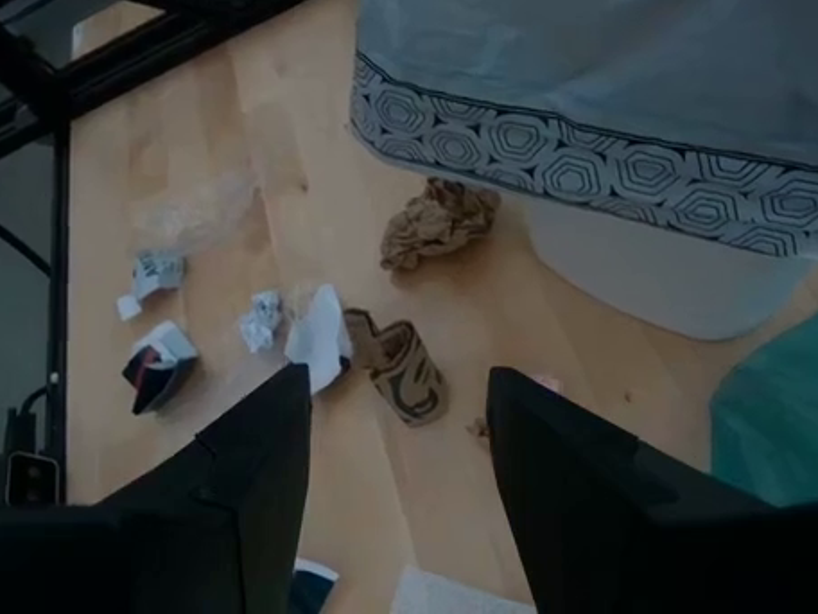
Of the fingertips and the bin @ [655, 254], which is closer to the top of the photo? the bin @ [655, 254]
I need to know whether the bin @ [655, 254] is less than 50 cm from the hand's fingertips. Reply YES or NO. YES
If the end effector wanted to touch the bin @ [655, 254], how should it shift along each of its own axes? 17.0 cm to the right, then 3.9 cm down, then 22.2 cm forward
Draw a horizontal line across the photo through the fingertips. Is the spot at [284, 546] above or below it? below
